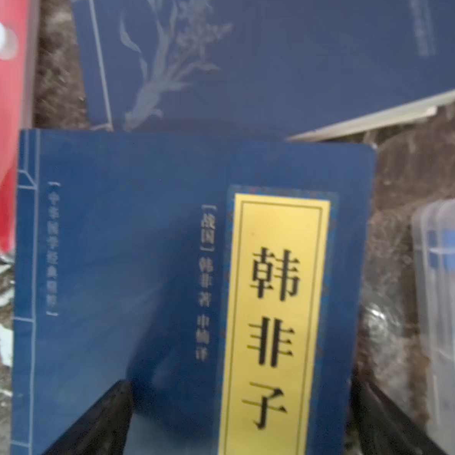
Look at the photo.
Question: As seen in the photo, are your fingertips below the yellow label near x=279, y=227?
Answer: yes

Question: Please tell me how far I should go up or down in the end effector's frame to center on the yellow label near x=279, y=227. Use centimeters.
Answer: up 5.2

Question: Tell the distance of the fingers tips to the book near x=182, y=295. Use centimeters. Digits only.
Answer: 3.6

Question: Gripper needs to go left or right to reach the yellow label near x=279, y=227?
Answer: right

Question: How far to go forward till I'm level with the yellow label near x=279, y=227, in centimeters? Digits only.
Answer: 0.9

